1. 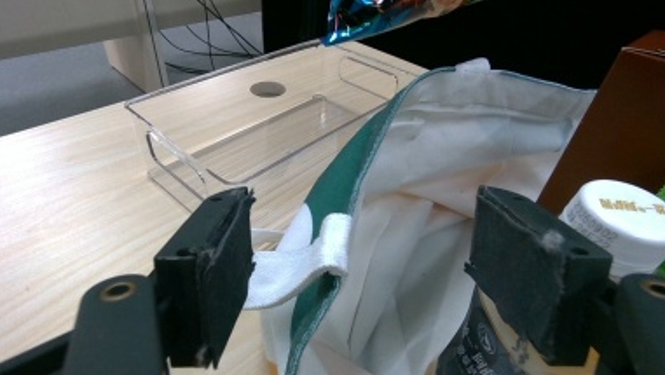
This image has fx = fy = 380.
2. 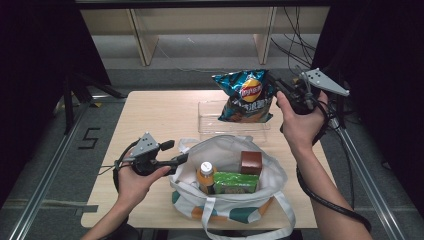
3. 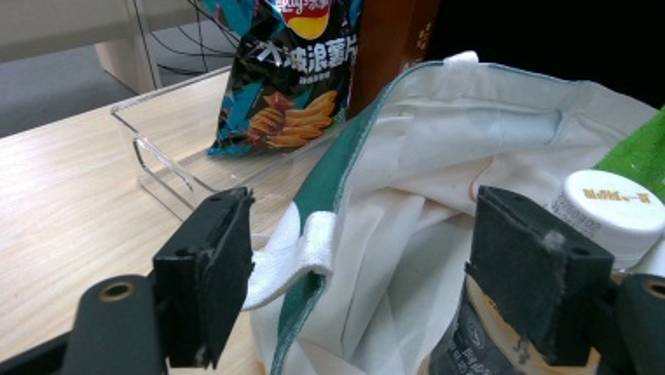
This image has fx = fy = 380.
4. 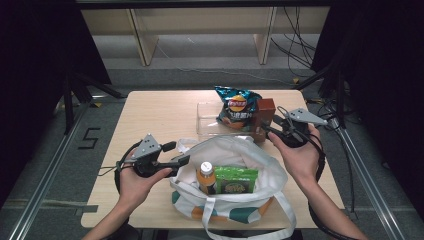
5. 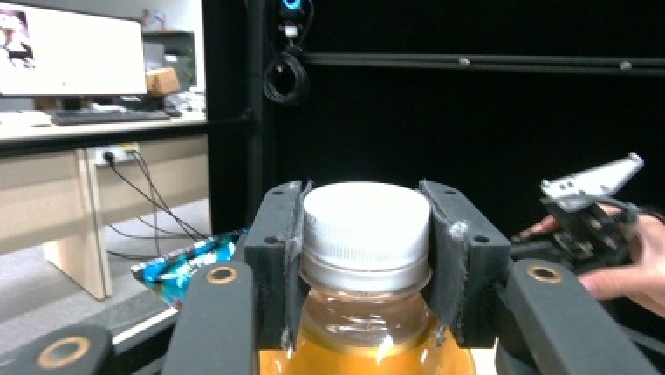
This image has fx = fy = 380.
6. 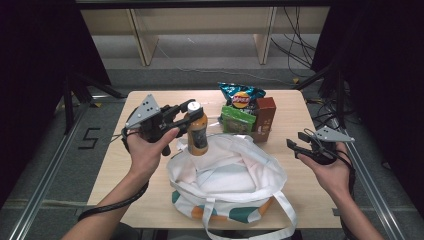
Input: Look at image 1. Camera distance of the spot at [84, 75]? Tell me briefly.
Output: Approximately 186.1 centimetres.
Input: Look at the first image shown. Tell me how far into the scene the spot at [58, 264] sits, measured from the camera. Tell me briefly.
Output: Around 28.4 centimetres.
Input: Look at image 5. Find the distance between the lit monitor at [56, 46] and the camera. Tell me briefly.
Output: 155.0 centimetres from the camera.
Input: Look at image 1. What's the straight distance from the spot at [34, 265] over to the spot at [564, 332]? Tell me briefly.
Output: About 34.1 centimetres apart.
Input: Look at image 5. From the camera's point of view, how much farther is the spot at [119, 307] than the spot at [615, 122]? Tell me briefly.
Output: The spot at [119, 307] is 63.4 centimetres farther back.
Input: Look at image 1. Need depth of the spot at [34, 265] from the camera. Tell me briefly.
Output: Somewhere near 28.1 centimetres.
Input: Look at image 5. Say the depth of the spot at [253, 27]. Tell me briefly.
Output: Roughly 133.2 centimetres.
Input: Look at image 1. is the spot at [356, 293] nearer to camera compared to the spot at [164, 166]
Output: Yes
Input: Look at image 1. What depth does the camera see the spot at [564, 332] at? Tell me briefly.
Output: Its depth is about 7.1 centimetres.
